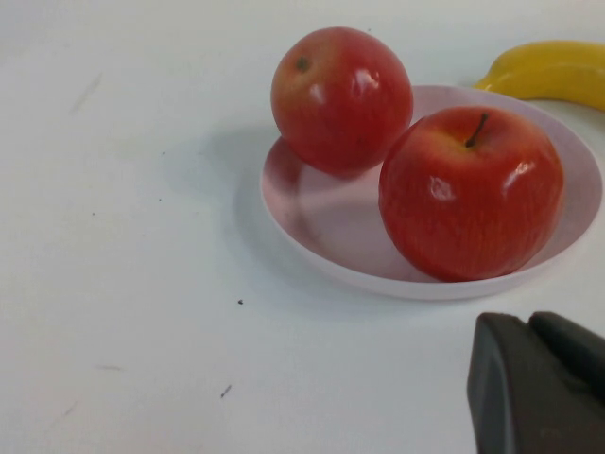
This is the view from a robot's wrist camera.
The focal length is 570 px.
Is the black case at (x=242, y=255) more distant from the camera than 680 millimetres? No black case in view
Where in the image can you see the pale pink plate? (x=321, y=218)
